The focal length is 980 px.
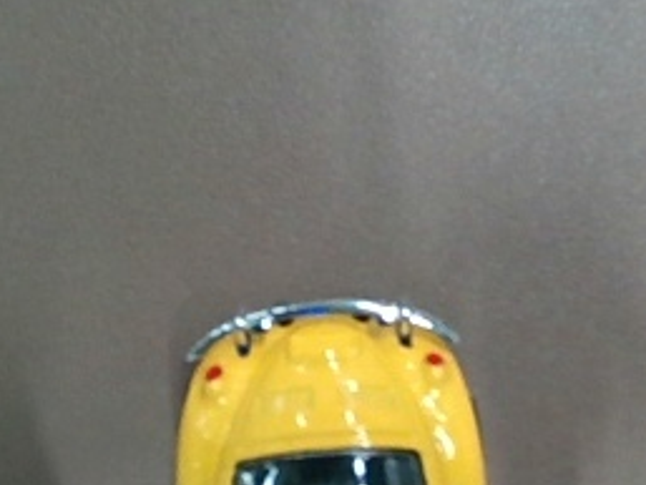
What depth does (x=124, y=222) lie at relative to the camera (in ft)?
0.465

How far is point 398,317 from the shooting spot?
0.463 feet

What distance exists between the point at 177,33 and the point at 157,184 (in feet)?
0.070

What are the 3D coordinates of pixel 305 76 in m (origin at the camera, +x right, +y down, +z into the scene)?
(-0.002, -0.023, 0.140)

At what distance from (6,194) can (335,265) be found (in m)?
0.048

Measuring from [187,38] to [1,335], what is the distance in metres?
0.050

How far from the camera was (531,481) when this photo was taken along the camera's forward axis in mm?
143

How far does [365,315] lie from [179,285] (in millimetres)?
27

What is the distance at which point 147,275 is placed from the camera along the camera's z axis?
142 mm

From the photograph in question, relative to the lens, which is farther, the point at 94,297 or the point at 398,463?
the point at 94,297

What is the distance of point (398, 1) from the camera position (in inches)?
5.48

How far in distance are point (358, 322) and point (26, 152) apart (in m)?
0.053

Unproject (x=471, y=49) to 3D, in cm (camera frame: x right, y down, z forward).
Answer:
(2.1, -2.7, 13.9)

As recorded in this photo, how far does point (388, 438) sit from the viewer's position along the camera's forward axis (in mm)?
123

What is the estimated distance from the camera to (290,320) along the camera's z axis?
140 millimetres

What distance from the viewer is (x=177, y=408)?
0.143 meters

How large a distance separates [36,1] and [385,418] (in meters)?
0.075

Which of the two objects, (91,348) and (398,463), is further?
(91,348)

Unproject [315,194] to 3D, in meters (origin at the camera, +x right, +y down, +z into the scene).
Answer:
(-0.001, -0.007, 0.141)

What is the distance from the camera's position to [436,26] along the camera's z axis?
0.139 meters
